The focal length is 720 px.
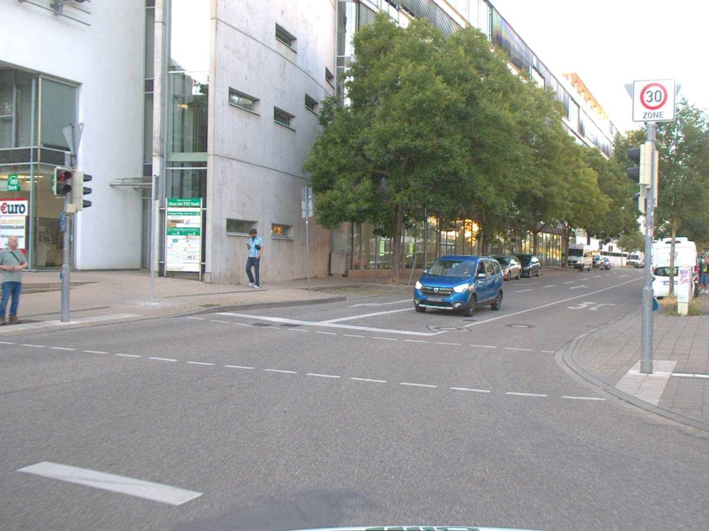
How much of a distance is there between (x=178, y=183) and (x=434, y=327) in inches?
496

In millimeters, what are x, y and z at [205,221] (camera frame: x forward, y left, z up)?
(24886, 5117, 1451)

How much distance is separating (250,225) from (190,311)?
9152 mm

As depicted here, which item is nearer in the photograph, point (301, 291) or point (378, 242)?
point (301, 291)

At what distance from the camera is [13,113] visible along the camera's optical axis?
25529 millimetres

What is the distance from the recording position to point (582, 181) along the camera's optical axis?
50505 mm

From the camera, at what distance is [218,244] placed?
24308mm

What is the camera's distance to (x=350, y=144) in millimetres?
28381

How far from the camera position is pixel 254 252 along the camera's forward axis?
24.7 meters

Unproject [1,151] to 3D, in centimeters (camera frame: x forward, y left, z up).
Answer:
(2472, 1194, 366)

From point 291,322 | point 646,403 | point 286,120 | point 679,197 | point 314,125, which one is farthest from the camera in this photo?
point 286,120

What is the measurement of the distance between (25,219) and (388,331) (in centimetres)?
1432

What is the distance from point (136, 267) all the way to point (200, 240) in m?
4.99

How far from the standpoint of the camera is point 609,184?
61.4 metres

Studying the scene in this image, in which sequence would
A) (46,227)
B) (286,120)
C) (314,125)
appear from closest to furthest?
(46,227)
(314,125)
(286,120)

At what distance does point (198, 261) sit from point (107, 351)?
41.4 ft

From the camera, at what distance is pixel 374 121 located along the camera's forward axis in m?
28.0

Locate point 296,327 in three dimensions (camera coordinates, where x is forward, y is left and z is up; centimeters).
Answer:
(1689, 136, -139)

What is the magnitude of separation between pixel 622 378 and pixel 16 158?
870 inches

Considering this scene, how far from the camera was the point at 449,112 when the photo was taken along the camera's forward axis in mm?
26015

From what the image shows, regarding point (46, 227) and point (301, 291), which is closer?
point (301, 291)

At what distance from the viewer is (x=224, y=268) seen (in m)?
24.7

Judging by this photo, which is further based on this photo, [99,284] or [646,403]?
[99,284]
